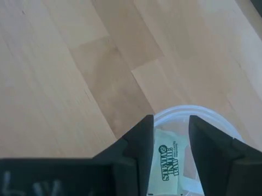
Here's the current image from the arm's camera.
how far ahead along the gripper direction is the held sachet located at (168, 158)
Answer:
approx. 49 mm
